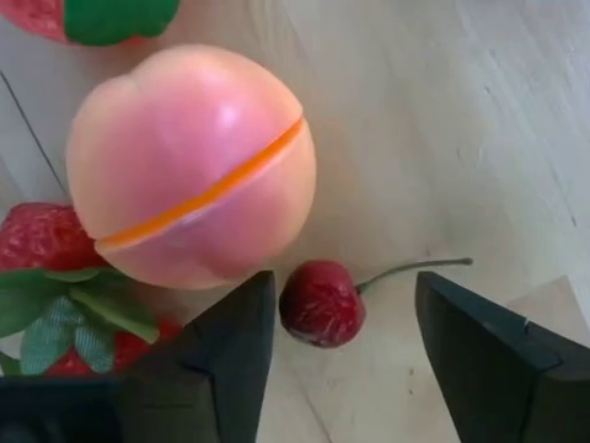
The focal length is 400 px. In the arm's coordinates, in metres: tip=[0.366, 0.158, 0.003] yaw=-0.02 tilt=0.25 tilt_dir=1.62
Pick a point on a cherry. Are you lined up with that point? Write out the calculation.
Cherry: at (322, 302)
Where the gripper would land: (355, 287)
Error right in the image ≈ -0.009 m
Error up in the image ≈ -0.002 m
Image right, in the arm's axes = (cos(yaw), sin(yaw)) = (cos(-0.02), sin(-0.02)) = (1.000, -0.020)
Image up, in the arm's axes = (-sin(yaw), cos(yaw)) = (0.020, 1.000)
Move = error right × image right + error up × image up = -0.009 × (1.000, -0.020) + (-0.002) × (0.020, 1.000) = (-0.009, -0.002) m
New position = tip + move = (0.366, 0.158) + (-0.009, -0.002) = (0.357, 0.156) m
Distance to move = √((-0.009)² + (-0.002)²) = 0.009 m
Lined up (within 0.02 m)? 0.009 < 0.02, so yes
